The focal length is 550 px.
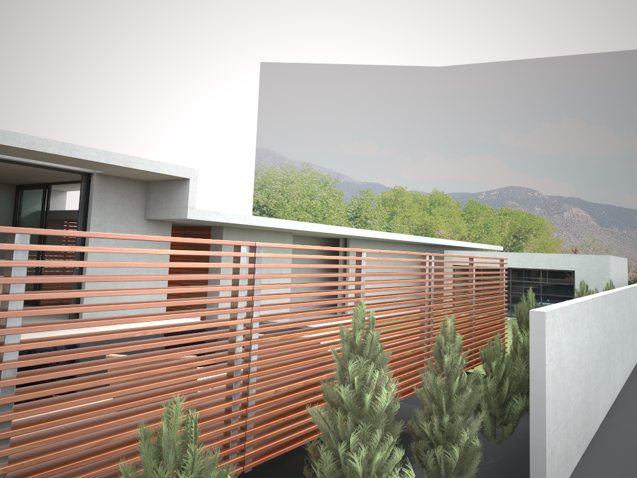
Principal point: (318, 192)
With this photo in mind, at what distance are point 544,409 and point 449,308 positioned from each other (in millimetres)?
1906

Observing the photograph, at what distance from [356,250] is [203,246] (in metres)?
11.9

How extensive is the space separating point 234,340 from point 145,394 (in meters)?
0.83

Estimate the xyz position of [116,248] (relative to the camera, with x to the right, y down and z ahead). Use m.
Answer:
(-1.22, 0.34, 3.33)

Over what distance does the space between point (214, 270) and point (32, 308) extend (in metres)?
12.8

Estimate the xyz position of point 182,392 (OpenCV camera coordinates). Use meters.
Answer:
(-0.92, 1.35, 3.72)

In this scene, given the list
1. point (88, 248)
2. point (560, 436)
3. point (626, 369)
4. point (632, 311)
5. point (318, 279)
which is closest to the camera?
point (88, 248)

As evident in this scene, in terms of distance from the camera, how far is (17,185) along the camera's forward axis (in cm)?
1554

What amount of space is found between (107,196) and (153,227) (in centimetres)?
149

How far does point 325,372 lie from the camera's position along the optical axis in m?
5.28

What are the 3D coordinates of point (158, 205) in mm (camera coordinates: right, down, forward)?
(-3795, 306, 13074)

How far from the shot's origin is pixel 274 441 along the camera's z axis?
4547 millimetres

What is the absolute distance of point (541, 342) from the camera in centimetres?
648

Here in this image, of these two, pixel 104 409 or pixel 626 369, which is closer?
pixel 104 409

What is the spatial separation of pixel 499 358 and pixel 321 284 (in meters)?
3.33

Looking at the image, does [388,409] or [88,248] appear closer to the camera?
[88,248]

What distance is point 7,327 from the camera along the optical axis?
2.82 meters

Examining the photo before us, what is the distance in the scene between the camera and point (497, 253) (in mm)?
24005

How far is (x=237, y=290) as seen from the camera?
4270 millimetres

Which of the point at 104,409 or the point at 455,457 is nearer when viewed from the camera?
the point at 104,409

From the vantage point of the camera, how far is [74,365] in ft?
10.4

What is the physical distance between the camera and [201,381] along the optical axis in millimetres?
3992

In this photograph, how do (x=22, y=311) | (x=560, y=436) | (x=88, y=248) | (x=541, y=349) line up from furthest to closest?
(x=560, y=436)
(x=541, y=349)
(x=88, y=248)
(x=22, y=311)
